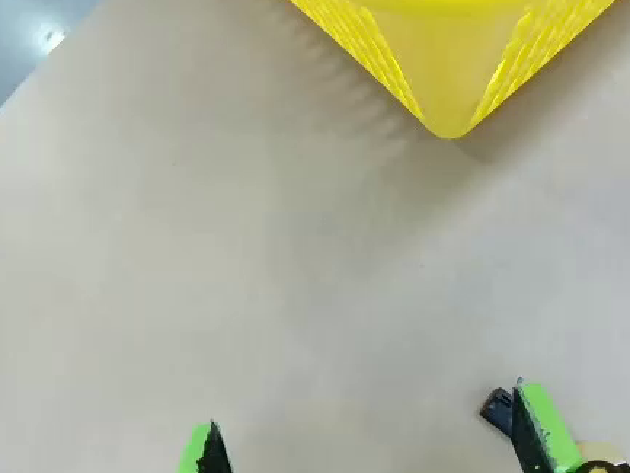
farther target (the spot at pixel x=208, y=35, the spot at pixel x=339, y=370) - The spot at pixel x=208, y=35.
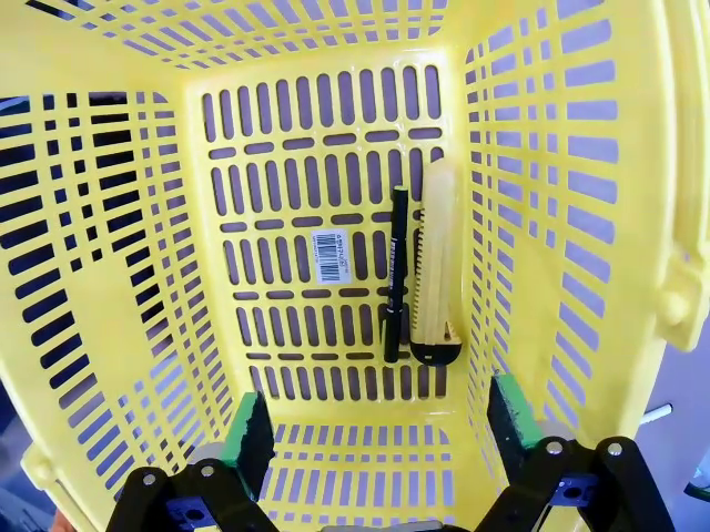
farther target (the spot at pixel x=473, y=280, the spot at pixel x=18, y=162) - The spot at pixel x=473, y=280.
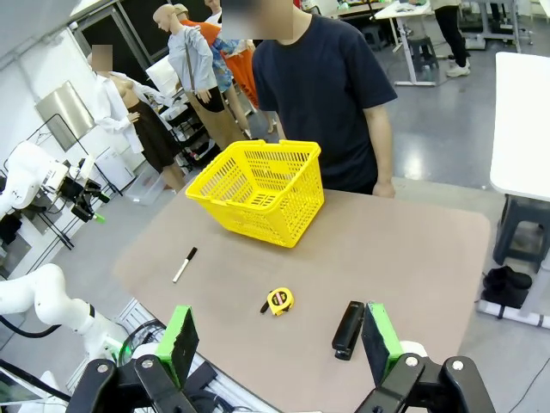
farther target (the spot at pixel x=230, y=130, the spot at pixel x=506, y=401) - The spot at pixel x=230, y=130.
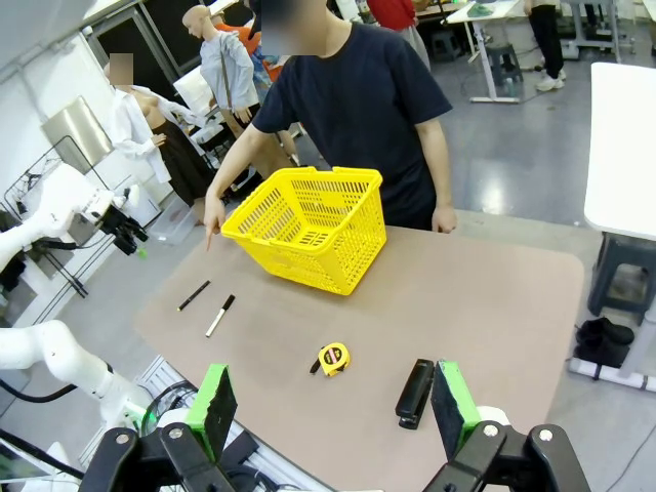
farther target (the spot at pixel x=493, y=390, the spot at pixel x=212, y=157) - The spot at pixel x=212, y=157.
